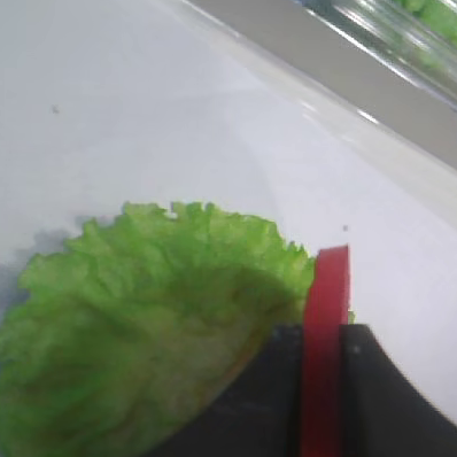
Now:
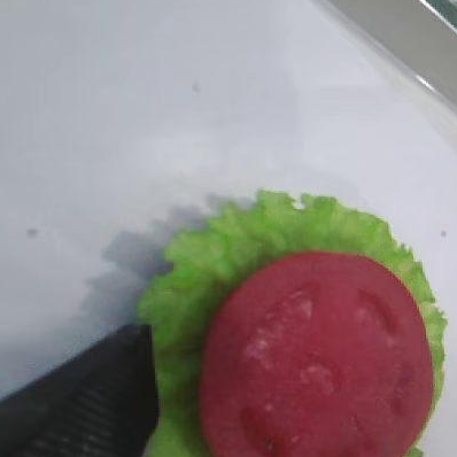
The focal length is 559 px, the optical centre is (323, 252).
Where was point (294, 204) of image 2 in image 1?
[165, 214]
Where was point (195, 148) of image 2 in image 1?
[58, 168]
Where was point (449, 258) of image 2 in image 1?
[359, 257]
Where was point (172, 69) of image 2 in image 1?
[24, 88]
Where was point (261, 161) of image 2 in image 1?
[136, 175]
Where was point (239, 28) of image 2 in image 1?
[96, 40]
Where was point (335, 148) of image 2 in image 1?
[220, 155]
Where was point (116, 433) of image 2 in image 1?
on the gripper
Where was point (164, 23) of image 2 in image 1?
[10, 42]
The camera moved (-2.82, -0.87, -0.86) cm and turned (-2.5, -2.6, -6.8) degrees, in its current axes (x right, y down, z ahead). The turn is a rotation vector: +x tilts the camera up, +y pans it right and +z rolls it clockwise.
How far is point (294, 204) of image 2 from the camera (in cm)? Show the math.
In image 1: (165, 214)
Lens distortion: small
Without the rotation = (165, 214) rotated by (2.5, 2.6, 6.8) degrees = (198, 173)
Shift in x = 198 - 294 = -96 px
Pixels from centre = 198 - 323 = -125 px
Depth = (focal length * move right - pixels from centre * move ahead) / shift = (559 * (-2.82) - (-125) * (-0.86)) / (-96) = (-1576.38 - 107.5) / (-96) = -1683.88 / (-96) = 17.5 cm
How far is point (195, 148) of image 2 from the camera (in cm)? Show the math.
In image 1: (58, 168)
Lens distortion: small
Without the rotation = (58, 168) rotated by (2.5, 2.6, 6.8) degrees = (99, 116)
Shift in x = 99 - 195 = -96 px
Pixels from centre = 99 - 323 = -224 px
Depth = (focal length * move right - pixels from centre * move ahead) / shift = (559 * (-2.82) - (-224) * (-0.86)) / (-96) = (-1576.38 - 192.64) / (-96) = -1769.02 / (-96) = 18.4 cm
